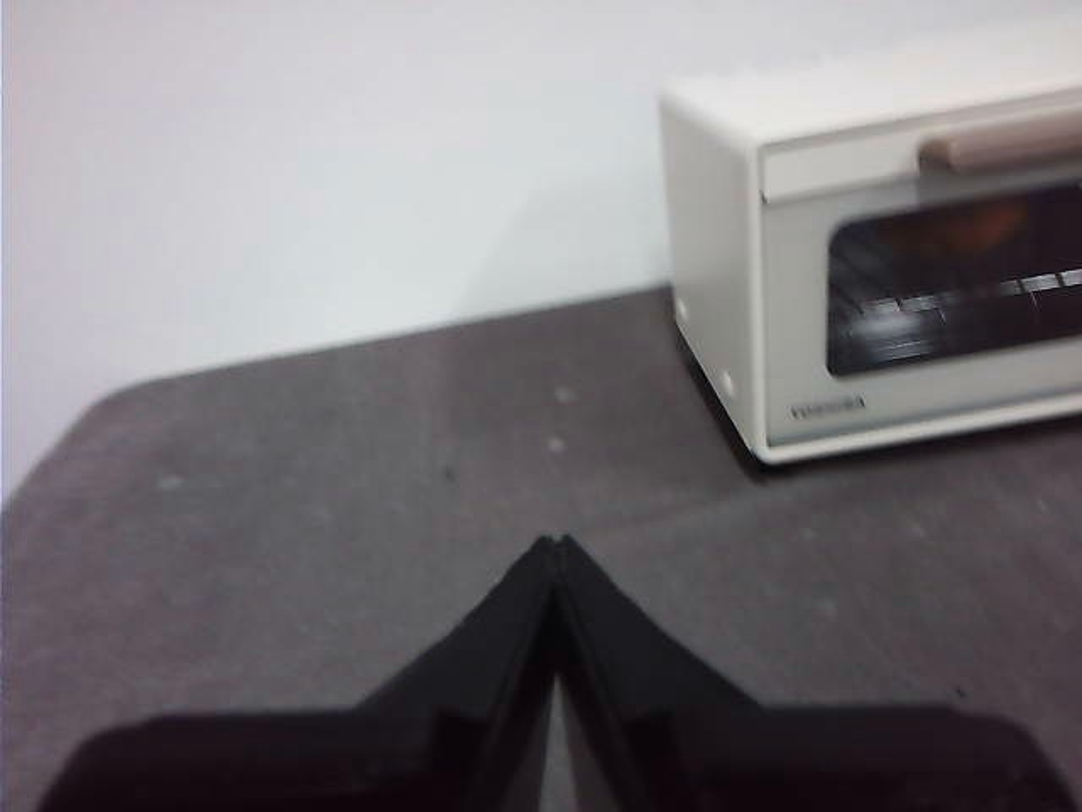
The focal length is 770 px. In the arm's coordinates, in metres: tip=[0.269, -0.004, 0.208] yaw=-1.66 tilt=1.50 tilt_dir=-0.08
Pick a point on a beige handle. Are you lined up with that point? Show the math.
Beige handle: pixel (1045, 139)
Where the gripper would land if lowered vertically: below the picture
Error right in the picture ≈ 0.222 m
Error up in the picture ≈ 0.260 m
Picture right, in the arm's axes = (cos(yaw), sin(yaw)) = (cos(-1.66), sin(-1.66)) = (-0.089, -0.996)
Picture up, in the arm's axes = (-sin(yaw), cos(yaw)) = (0.996, -0.089)
Move = error right × picture right + error up × picture up = 0.222 × (-0.089, -0.996) + 0.260 × (0.996, -0.089) = (0.239, -0.244) m
New position = tip + move = (0.269, -0.004) + (0.239, -0.244) = (0.508, -0.248) m
Distance to move = √(0.239² + (-0.244)²) = 0.342 m
Lined up (within 0.02 m)? 0.342 ≥ 0.02, so no
